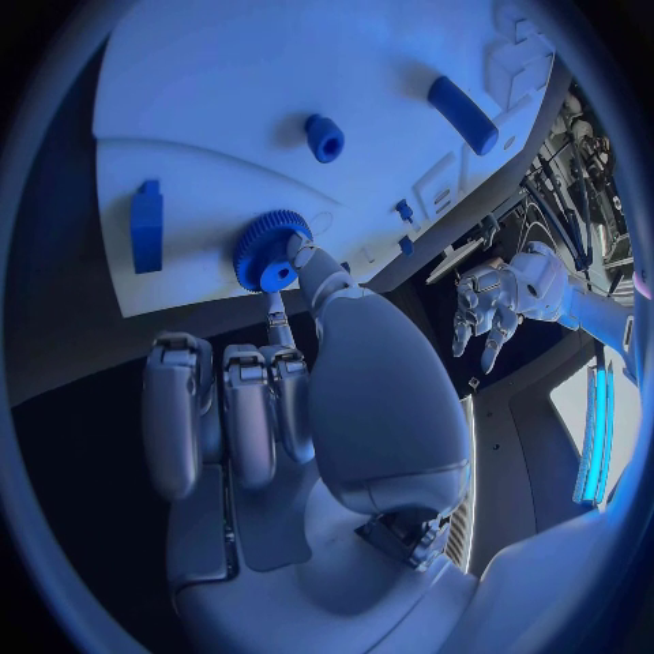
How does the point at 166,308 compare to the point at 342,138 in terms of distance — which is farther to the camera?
the point at 166,308

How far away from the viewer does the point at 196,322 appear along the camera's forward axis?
169 mm

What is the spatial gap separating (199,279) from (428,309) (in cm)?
277.9

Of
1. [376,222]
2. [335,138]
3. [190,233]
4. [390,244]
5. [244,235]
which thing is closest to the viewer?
[335,138]

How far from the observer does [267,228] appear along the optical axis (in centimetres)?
10.0

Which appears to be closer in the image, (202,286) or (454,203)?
(202,286)

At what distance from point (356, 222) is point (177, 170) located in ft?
0.487

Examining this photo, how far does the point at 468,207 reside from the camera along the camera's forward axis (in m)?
0.279

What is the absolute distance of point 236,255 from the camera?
110mm

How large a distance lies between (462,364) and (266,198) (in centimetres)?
298.4

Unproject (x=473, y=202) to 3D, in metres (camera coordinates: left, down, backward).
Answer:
(-0.312, -0.204, -0.266)

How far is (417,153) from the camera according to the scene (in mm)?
109

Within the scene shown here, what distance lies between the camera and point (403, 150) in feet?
0.333

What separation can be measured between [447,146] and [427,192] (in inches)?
1.90

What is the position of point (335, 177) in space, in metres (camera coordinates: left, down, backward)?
(-0.008, -0.070, -0.095)

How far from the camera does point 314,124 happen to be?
2.09 inches

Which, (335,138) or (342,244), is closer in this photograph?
(335,138)

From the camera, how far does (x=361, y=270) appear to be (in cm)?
29.6

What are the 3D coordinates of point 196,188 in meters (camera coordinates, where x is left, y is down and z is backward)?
(0.058, -0.051, -0.064)

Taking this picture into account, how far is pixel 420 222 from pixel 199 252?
281 millimetres

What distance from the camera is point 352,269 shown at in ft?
0.874

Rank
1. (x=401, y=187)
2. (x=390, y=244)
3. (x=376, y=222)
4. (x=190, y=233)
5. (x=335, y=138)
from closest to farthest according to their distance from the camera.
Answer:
(x=335, y=138) → (x=190, y=233) → (x=401, y=187) → (x=376, y=222) → (x=390, y=244)

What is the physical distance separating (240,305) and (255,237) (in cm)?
11.3
